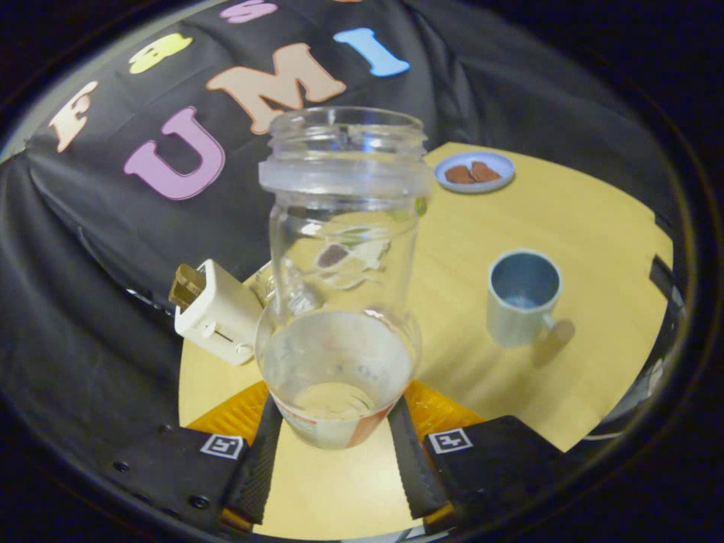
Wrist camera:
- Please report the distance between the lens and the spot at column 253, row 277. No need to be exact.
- 603 mm
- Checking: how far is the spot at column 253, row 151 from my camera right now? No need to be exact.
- 564 mm
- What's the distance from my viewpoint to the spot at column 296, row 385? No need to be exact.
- 78 mm
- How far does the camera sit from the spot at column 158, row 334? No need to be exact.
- 570 mm
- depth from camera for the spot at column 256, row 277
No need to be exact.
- 598 mm
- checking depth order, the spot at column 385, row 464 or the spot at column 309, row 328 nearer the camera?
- The spot at column 309, row 328
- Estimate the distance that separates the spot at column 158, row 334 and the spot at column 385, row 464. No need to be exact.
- 782 mm
